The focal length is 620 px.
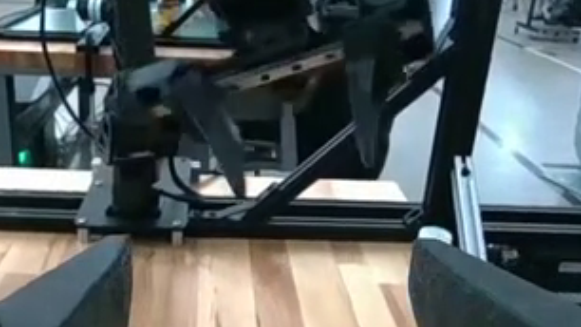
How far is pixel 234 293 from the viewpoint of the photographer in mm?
622

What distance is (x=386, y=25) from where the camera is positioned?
0.38 m

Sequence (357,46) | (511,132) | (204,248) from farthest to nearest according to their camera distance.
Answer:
(511,132) > (204,248) > (357,46)

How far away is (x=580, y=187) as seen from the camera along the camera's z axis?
3214 millimetres

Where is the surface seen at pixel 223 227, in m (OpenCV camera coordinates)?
(-0.081, 0.075, 0.723)

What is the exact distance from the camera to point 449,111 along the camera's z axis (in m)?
0.70

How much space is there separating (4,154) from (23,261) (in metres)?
1.37

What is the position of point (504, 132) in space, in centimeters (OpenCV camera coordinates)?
(127.3, -18.9, 385.0)

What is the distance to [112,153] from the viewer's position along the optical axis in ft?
2.22

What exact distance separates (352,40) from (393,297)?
1.130 ft

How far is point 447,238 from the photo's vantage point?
71.8 cm

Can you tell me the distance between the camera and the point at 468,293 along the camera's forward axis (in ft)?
0.29

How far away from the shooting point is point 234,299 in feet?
2.01

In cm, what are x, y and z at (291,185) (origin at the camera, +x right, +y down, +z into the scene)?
(-0.1, 2.5, 71.9)

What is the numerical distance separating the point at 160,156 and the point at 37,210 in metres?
0.17

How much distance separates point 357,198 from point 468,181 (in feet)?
0.52

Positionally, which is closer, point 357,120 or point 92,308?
point 92,308

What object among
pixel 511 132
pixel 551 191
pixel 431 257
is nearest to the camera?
pixel 431 257

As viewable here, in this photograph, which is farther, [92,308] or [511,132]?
[511,132]

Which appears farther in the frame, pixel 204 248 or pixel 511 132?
pixel 511 132

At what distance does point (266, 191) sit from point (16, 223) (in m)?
0.30

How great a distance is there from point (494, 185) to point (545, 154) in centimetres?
56.0

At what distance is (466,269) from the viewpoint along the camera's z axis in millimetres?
94
